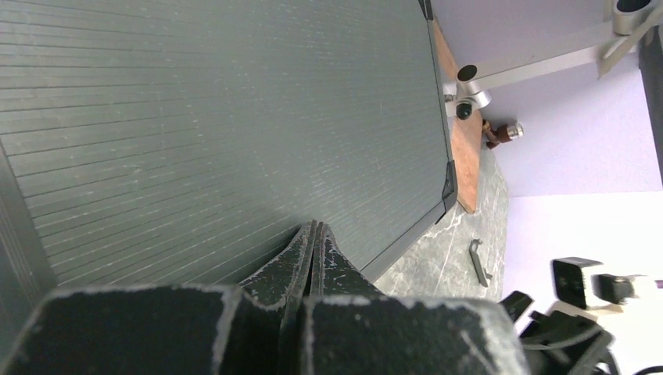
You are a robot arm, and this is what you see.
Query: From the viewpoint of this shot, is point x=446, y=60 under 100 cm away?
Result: yes
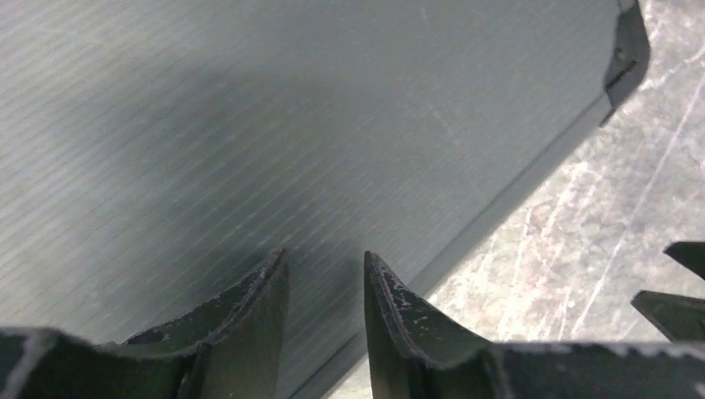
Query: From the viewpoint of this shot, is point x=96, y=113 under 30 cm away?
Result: yes
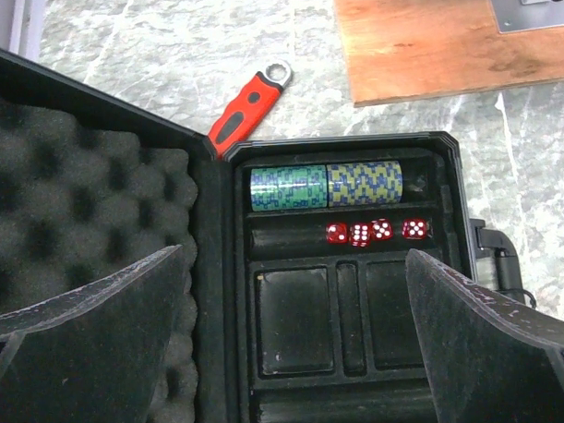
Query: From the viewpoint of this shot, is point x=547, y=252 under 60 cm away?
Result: yes
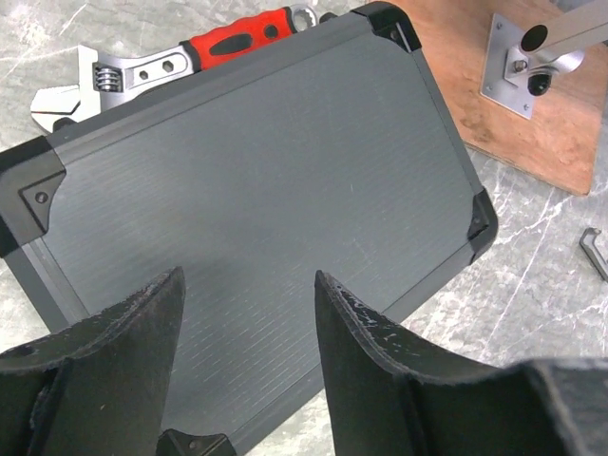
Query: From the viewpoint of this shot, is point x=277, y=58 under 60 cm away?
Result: yes
